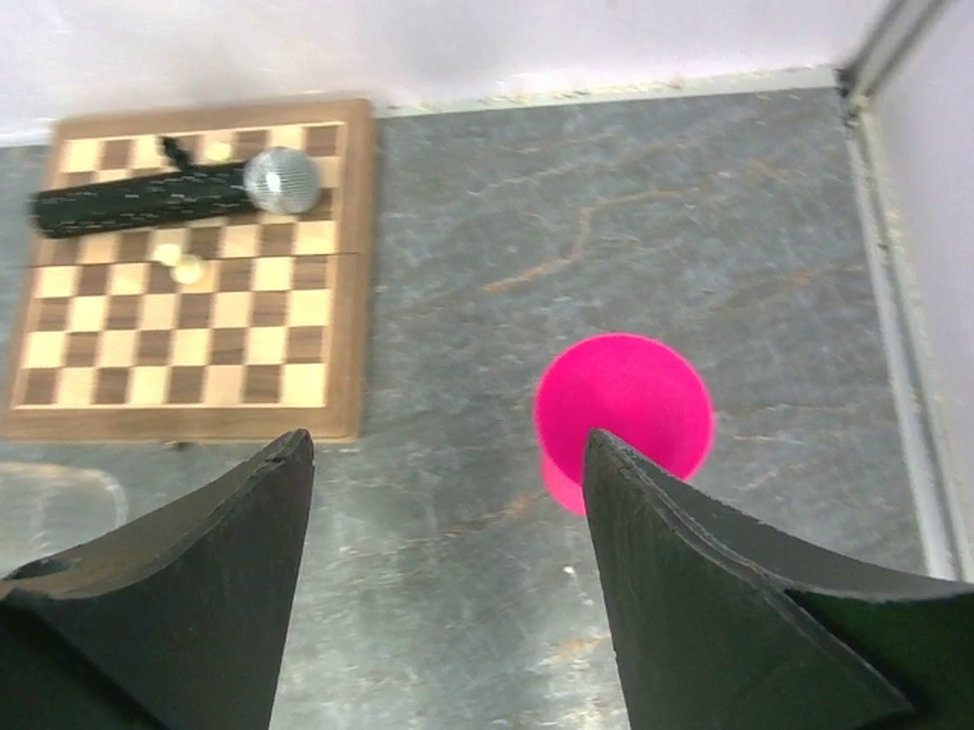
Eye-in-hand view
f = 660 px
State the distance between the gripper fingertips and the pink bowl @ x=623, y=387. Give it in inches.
8.4

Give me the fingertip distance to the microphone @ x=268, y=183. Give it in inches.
15.4

